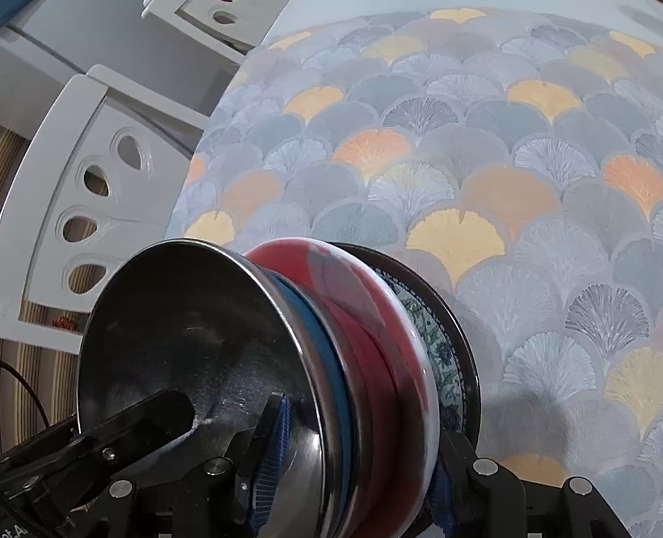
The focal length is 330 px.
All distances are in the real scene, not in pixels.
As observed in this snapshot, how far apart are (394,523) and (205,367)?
10.5 centimetres

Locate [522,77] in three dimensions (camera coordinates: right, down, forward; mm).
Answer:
(146, -159, 199)

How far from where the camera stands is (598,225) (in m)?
0.150

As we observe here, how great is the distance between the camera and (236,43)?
1.477 ft

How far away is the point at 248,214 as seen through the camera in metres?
0.251

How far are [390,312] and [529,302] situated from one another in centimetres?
10.5

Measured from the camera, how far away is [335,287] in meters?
0.113

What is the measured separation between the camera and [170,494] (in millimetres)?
63

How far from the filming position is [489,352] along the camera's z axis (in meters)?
0.156

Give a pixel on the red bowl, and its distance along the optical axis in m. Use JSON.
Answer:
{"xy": [383, 368], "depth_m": 0.095}

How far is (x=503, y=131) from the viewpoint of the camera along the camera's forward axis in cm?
19.2

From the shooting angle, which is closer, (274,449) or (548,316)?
(274,449)

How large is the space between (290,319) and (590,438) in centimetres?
16.9

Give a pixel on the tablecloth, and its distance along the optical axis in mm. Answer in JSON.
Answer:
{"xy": [527, 206], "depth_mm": 171}

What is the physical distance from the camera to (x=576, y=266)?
0.150 meters

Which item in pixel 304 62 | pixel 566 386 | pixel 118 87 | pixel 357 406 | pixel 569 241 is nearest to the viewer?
pixel 357 406

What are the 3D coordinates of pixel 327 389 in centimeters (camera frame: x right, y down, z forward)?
(-0.1, 2.8, 7.4)

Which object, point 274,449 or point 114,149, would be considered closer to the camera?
point 274,449

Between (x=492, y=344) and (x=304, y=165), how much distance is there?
7.12 inches
